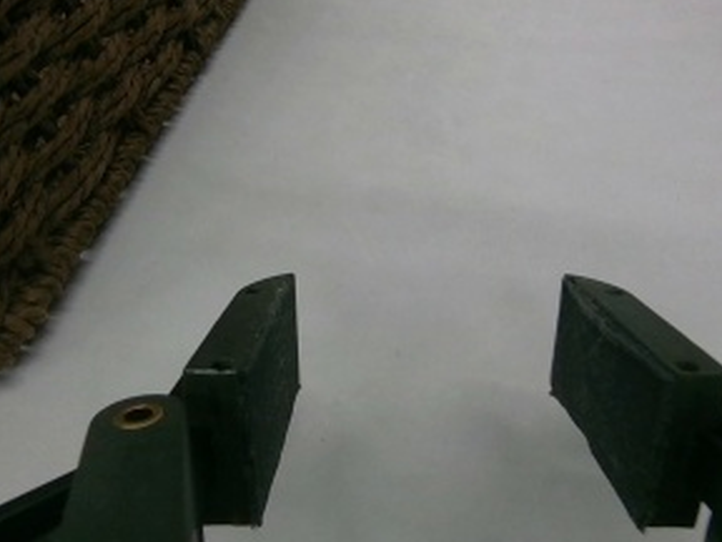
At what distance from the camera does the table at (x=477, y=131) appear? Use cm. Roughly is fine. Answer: 17 cm.
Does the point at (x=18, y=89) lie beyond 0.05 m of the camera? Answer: Yes.
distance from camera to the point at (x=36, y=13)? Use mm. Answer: 115 mm.
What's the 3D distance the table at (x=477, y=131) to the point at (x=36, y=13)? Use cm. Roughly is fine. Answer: 12 cm.
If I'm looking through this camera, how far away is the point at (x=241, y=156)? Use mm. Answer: 166 mm.
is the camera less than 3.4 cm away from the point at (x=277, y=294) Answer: No.
